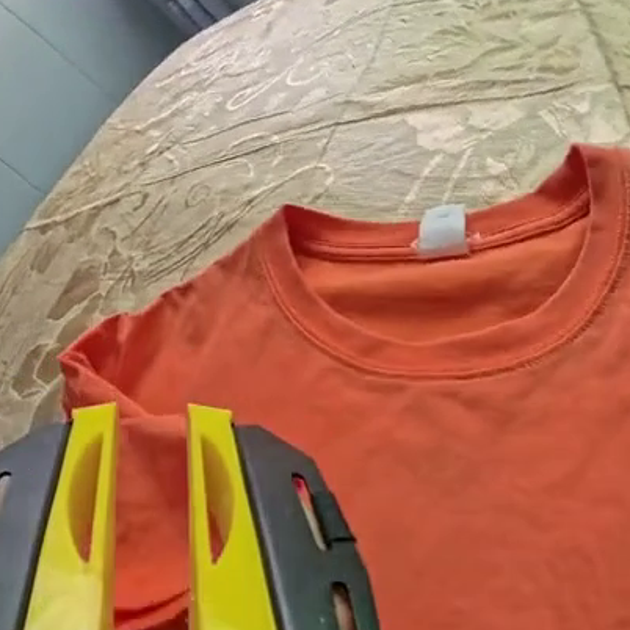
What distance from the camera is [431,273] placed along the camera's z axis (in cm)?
29.7

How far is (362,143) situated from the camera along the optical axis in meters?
0.437

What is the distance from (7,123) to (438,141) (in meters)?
1.888

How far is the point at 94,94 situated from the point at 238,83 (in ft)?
5.106

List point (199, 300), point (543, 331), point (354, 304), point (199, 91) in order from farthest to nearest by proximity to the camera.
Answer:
point (199, 91), point (199, 300), point (354, 304), point (543, 331)

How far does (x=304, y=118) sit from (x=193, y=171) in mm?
174

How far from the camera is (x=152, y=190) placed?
24.78 inches

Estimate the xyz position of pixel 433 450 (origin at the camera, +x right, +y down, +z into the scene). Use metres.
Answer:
(0.066, 0.068, 0.229)

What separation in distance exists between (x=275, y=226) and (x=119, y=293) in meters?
0.247

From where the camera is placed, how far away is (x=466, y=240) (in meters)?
0.301

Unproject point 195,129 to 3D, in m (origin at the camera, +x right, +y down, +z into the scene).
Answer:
(-0.181, -0.324, 0.714)

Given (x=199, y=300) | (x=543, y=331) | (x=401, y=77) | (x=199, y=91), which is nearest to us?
(x=543, y=331)

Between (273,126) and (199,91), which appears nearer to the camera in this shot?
(273,126)

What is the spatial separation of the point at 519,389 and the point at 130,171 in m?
0.752

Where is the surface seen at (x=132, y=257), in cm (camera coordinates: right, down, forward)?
(-22.7, -8.1, 53.1)

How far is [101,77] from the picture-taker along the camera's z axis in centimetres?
187.3

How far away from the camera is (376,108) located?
46.5 cm

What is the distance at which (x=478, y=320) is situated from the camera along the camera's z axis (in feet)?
0.879

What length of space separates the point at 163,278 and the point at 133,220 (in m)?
0.190

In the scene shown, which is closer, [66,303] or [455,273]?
[455,273]

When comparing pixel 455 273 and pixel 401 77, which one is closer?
pixel 455 273

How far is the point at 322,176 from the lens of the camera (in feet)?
1.413

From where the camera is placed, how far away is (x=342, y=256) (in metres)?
0.343
